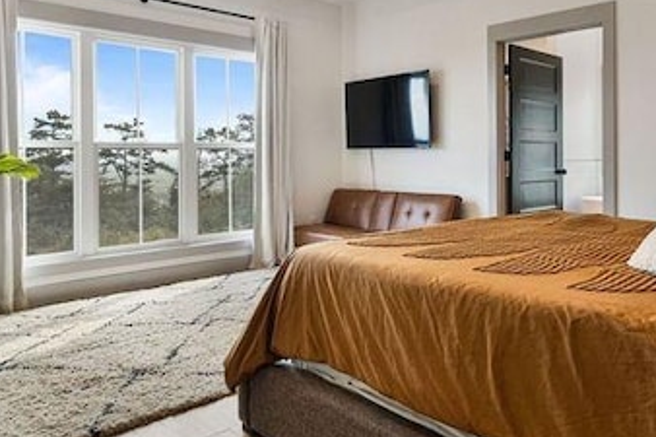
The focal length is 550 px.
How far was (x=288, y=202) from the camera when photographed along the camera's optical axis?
5.37 m

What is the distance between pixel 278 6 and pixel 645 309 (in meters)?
4.85

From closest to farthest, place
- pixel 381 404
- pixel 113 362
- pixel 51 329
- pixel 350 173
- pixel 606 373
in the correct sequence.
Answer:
1. pixel 606 373
2. pixel 381 404
3. pixel 113 362
4. pixel 51 329
5. pixel 350 173

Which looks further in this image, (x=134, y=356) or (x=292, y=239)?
(x=292, y=239)

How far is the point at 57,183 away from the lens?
4.51 m

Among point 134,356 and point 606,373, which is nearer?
point 606,373

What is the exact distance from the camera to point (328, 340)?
1879 millimetres

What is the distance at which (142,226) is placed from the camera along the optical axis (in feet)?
16.2

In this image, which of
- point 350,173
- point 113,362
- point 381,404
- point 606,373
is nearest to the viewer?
point 606,373

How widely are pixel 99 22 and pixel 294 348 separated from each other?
3.51 meters

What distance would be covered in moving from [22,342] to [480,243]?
2.76m

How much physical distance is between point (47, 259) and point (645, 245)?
13.8 ft

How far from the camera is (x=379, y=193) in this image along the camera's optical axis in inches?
208

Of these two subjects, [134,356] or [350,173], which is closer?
[134,356]

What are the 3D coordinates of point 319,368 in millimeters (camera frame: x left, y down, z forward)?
(14, 505, 1976)

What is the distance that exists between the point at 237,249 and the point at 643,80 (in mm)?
3718

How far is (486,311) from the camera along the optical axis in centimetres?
135

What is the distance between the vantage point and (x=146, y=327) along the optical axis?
12.2 ft

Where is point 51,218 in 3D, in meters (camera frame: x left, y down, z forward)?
(2.02, -0.03, 4.52)

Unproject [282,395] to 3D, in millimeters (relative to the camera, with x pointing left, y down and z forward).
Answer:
(142, 614, 2060)

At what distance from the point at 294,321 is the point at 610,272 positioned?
1.09m

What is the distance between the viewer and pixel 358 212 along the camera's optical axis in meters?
5.40

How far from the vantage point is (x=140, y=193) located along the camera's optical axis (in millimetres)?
4906
